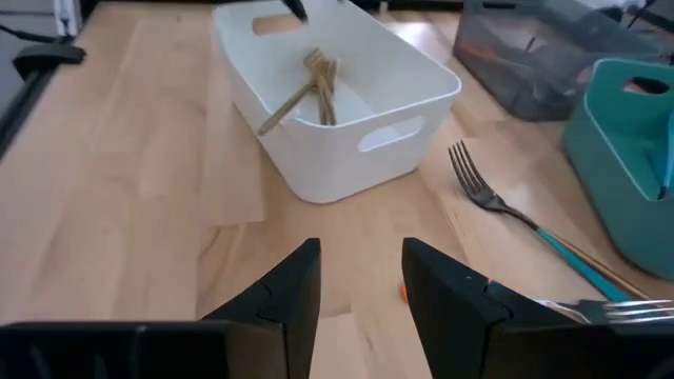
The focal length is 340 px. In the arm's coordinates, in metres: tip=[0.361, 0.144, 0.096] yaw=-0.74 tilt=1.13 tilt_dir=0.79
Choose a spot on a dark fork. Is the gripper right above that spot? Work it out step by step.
Dark fork: at (482, 196)
Where the gripper would land: (335, 362)
Offset right in the image ≈ 0.124 m
Offset up in the image ≈ 0.135 m
Image right, in the arm's axes = (cos(yaw), sin(yaw)) = (cos(-0.74), sin(-0.74)) = (0.738, -0.674)
Image up, in the arm's axes = (-sin(yaw), cos(yaw)) = (0.674, 0.738)
Move = offset right × image right + offset up × image up = 0.124 × (0.738, -0.674) + 0.135 × (0.674, 0.738) = (0.183, 0.016) m
Goal = tip + move = (0.361, 0.144) + (0.183, 0.016) = (0.544, 0.160) m
Length of the move = √(0.183² + 0.016²) = 0.184 m
Lined up (within 0.02 m)? 0.184 ≥ 0.02, so no
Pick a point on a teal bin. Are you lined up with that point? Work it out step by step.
Teal bin: at (618, 188)
Where the gripper would land: (335, 362)
Offset right in the image ≈ 0.219 m
Offset up in the image ≈ 0.123 m
Image right, in the arm's axes = (cos(yaw), sin(yaw)) = (cos(-0.74), sin(-0.74)) = (0.738, -0.674)
Image up, in the arm's axes = (-sin(yaw), cos(yaw)) = (0.674, 0.738)
Move = offset right × image right + offset up × image up = 0.219 × (0.738, -0.674) + 0.123 × (0.674, 0.738) = (0.245, -0.057) m
Goal = tip + move = (0.361, 0.144) + (0.245, -0.057) = (0.606, 0.087) m
Length of the move = √(0.245² + (-0.057)²) = 0.252 m
Lined up (within 0.02 m)? 0.252 ≥ 0.02, so no
